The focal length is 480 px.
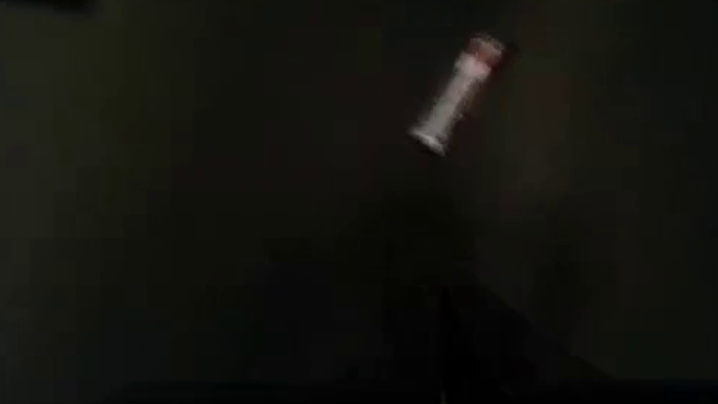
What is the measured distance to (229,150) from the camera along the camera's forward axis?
162mm

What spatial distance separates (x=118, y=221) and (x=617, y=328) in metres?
0.170

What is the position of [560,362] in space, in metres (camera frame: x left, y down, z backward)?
(-0.027, 0.021, -0.061)

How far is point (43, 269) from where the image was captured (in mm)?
169

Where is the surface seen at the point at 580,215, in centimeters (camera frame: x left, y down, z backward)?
(-7.2, 0.4, -15.0)

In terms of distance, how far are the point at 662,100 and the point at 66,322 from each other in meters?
0.213

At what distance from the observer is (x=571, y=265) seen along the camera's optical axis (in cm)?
15.0

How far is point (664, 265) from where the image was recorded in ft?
0.482

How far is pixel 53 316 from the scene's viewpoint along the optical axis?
16.9cm

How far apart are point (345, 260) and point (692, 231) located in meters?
0.112

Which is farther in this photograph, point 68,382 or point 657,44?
point 68,382

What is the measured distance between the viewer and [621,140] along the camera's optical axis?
149 mm

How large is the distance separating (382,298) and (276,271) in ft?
0.119

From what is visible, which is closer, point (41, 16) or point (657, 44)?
point (657, 44)

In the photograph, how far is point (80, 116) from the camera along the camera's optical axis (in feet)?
0.551

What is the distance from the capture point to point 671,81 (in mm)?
147

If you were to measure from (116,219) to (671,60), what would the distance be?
0.192m

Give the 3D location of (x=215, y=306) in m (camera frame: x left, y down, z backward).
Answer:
(0.048, 0.035, -0.162)

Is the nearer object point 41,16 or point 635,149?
point 635,149

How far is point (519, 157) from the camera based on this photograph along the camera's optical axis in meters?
0.152

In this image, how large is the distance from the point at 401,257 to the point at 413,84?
5.7 centimetres
